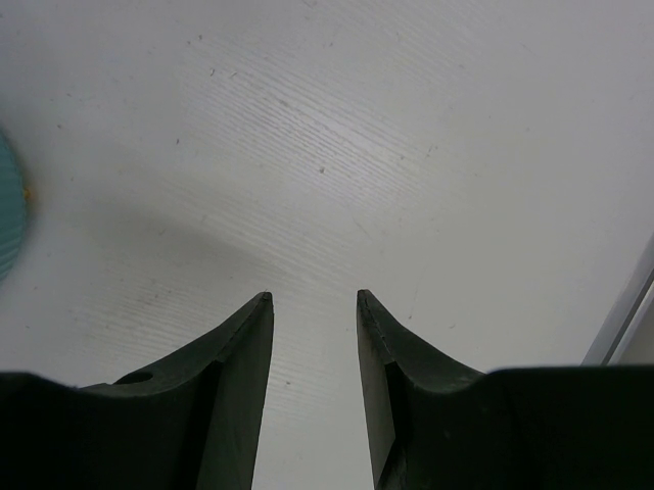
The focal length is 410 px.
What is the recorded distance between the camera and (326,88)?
0.246 meters

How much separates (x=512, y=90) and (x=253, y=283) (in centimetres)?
22.0

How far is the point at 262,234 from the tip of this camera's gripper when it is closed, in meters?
0.115

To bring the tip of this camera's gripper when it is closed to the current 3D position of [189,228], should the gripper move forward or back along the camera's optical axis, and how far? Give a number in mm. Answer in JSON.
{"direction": "forward", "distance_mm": 93}

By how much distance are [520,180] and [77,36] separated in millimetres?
292

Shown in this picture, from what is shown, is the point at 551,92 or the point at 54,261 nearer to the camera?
the point at 54,261

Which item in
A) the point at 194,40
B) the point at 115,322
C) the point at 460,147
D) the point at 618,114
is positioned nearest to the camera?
the point at 194,40

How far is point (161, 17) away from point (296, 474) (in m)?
0.311

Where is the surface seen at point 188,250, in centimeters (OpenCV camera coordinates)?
(-8.5, 0.2, 24.5)

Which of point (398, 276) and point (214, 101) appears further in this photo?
point (398, 276)

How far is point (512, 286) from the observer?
31.3cm

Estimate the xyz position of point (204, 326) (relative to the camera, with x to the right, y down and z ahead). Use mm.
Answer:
(-79, 50, 257)

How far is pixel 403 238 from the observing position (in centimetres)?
28.0

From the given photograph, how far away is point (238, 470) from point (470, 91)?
26.4 cm

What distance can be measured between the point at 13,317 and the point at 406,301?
244 mm

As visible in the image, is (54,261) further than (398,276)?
No

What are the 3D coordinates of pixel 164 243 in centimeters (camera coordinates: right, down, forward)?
(-9.8, -0.3, 24.0)

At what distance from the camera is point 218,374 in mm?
77

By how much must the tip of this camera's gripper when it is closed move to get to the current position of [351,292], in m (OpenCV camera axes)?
(0.020, 0.011, 0.129)

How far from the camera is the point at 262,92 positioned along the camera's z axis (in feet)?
0.777

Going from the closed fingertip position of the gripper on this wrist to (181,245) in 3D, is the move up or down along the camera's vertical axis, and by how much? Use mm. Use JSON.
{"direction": "up", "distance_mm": 21}

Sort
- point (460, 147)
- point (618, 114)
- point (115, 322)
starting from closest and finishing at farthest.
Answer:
point (115, 322) < point (460, 147) < point (618, 114)

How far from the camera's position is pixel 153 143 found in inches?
8.96

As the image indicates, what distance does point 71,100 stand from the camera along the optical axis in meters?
0.213

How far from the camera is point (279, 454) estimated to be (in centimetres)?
29.0

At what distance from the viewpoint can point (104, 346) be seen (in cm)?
24.4

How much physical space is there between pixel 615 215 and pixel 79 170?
0.386 meters
